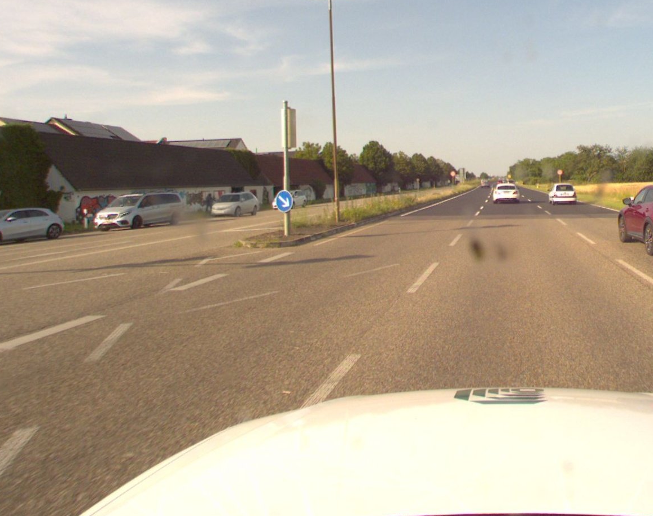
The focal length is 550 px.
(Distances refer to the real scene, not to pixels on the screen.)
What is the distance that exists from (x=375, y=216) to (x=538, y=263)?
46.8 ft

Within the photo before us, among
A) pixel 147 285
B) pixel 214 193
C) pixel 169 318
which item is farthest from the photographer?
pixel 214 193

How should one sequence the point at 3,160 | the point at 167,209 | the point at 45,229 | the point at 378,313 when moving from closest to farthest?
the point at 378,313 → the point at 45,229 → the point at 167,209 → the point at 3,160

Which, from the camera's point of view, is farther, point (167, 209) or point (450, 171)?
point (450, 171)

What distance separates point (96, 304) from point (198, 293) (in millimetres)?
1197

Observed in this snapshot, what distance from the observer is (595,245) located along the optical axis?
1216 cm

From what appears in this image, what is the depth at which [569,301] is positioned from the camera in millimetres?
6623

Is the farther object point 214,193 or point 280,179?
point 280,179

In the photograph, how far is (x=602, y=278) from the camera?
313 inches

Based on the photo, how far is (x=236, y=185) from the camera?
6426cm

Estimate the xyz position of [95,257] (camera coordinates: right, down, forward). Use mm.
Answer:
(-5231, -136, 15615)

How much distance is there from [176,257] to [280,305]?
6.78m

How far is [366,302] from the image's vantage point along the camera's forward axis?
7.46m

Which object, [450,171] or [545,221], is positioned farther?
[450,171]

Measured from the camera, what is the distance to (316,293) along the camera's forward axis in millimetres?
8416

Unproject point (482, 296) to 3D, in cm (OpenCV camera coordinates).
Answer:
(212, 55, 731)

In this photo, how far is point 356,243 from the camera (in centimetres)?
1504

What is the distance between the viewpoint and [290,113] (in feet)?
53.7

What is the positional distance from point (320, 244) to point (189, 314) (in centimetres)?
773

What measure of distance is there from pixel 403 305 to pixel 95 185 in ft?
138

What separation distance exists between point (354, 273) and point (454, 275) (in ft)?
5.86

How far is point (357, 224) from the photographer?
69.2 ft

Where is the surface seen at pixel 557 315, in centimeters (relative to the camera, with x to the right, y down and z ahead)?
(262, 70, 597)
